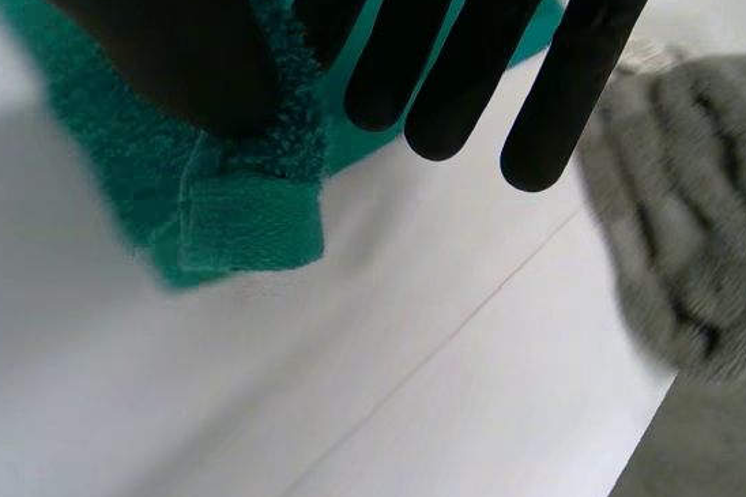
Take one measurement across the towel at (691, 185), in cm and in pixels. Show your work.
True size ≈ 17.0 cm
Opposite edges: (684, 62), (702, 379)
Size in the image = √((702 - 684)² + (379 - 62)²) = 318 px
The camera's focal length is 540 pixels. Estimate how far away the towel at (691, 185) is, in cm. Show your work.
Depth = focal length · true size / size in the image = 540 · 17.0 / 318 = 28.9 cm
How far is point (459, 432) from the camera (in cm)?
23.2
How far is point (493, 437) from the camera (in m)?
0.24
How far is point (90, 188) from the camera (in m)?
0.17
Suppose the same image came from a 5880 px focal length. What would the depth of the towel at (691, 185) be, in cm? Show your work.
Depth = focal length · true size / size in the image = 5880 · 17.0 / 318 = 314.3 cm
